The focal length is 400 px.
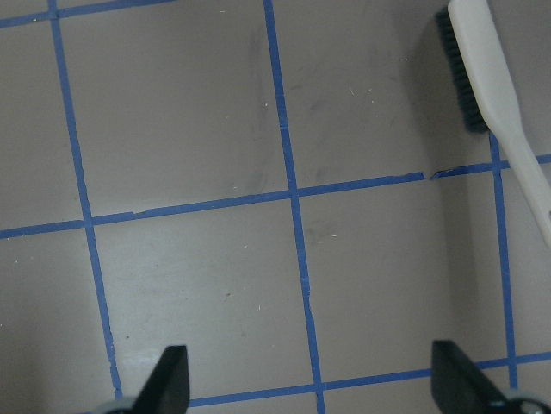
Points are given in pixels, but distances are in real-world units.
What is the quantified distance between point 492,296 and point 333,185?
235 mm

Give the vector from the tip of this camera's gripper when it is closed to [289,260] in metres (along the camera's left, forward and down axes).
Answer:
(-0.003, 0.318, 0.006)

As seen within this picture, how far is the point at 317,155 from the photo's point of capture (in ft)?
1.531

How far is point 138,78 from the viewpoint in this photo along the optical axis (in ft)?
1.505

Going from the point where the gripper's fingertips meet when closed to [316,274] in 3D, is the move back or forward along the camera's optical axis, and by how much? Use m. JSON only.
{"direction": "forward", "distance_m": 0.319}

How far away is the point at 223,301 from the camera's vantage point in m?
0.483

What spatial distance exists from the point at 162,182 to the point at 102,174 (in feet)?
0.232

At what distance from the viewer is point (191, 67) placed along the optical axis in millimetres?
458

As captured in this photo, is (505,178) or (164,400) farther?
(505,178)

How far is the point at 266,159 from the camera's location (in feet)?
1.533

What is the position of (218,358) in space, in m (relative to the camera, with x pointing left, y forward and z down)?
(0.072, 0.489, 0.185)

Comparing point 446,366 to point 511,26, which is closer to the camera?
point 446,366

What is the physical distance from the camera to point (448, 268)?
478 mm

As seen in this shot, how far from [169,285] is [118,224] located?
0.094 m

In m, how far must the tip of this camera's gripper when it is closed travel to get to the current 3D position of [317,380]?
0.368

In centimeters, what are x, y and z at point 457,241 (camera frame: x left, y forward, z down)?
(-21.4, 47.5, 4.1)

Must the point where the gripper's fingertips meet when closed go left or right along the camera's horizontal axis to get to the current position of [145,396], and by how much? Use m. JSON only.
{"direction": "left", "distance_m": 0.049}

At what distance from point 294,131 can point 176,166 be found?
14.3 centimetres

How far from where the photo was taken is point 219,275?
1.574 feet

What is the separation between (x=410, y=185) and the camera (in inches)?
18.47

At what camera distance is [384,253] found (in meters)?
0.477

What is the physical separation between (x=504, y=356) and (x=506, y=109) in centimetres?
29.7

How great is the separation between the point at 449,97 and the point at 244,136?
241 mm

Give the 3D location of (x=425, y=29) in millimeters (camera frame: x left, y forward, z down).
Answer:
(-168, 453, -201)
